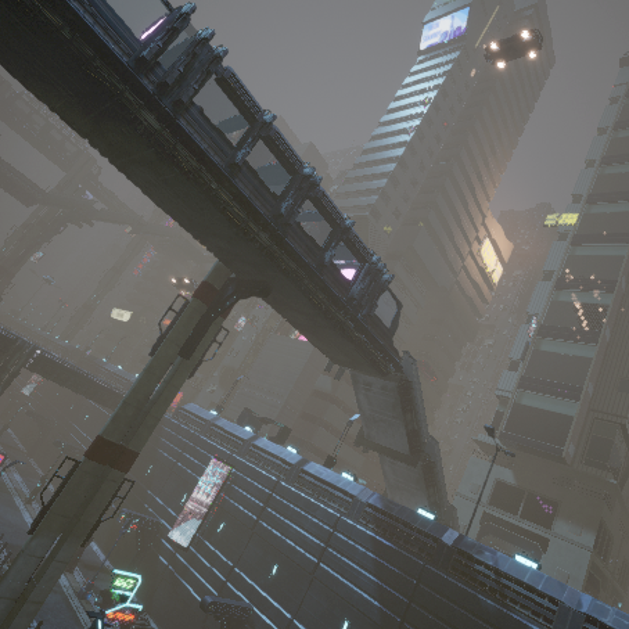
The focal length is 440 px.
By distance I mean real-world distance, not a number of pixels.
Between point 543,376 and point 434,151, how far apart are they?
3975 centimetres

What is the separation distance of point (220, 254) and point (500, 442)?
1295 inches

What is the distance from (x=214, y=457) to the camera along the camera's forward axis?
111 feet

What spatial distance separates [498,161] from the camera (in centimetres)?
7228

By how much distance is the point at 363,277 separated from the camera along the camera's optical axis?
23.0 meters

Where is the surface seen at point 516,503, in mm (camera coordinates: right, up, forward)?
(18311, -17173, 38496)

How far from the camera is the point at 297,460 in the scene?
3163cm

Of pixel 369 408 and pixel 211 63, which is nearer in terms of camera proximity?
pixel 211 63

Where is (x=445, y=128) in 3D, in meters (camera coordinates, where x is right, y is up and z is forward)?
(20.12, 28.30, 67.97)

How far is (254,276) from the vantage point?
22556 millimetres

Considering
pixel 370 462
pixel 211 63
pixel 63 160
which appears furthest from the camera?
pixel 63 160

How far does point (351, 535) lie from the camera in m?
25.1

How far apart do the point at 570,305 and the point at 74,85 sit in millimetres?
44488

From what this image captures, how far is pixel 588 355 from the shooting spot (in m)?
39.6

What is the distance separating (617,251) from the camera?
43.9m

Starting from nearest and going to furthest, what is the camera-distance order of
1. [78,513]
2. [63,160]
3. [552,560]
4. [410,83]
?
[78,513] < [552,560] < [410,83] < [63,160]

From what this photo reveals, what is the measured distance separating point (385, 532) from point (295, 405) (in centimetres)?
2872

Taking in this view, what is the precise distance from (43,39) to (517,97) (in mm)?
79522

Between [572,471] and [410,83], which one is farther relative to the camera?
[410,83]

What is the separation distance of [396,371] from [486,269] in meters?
53.7

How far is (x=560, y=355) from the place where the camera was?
41183 millimetres

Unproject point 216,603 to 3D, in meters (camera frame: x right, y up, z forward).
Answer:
(-5.37, -16.05, 24.21)

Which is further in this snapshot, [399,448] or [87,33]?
[399,448]
